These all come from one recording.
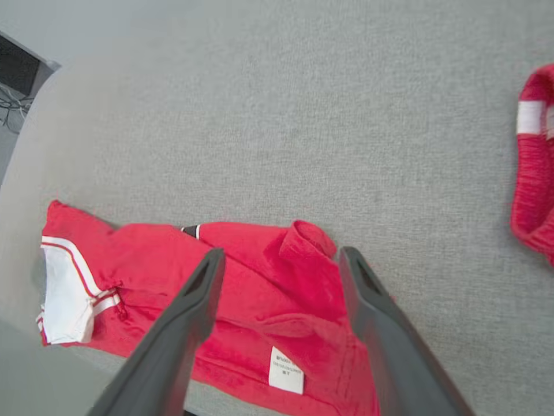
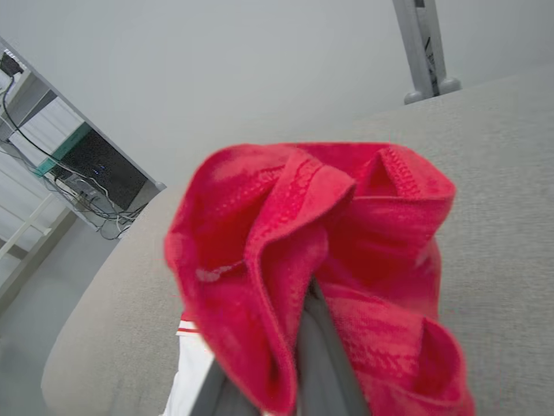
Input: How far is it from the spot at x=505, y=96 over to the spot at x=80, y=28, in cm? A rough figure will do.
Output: about 91 cm
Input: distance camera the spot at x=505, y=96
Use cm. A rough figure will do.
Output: about 32 cm
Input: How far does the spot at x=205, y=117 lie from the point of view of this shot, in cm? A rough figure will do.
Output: about 81 cm
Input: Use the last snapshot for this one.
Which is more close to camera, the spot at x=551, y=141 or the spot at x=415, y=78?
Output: the spot at x=551, y=141
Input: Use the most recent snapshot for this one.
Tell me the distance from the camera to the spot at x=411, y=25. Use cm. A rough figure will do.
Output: about 51 cm
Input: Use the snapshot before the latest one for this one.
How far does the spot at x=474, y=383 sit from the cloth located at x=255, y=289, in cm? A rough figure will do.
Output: about 14 cm
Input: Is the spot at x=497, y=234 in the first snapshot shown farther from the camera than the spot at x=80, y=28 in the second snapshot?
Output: no
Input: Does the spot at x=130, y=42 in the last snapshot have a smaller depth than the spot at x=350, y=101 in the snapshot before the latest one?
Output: no
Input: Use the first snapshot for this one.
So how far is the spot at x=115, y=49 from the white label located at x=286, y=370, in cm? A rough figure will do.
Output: about 49 cm
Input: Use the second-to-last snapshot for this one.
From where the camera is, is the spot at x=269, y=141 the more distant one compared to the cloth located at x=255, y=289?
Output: yes
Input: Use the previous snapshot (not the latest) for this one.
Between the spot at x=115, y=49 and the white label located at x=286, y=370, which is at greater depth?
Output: the spot at x=115, y=49
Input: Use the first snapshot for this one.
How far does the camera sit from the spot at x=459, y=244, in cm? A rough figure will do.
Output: about 17 cm
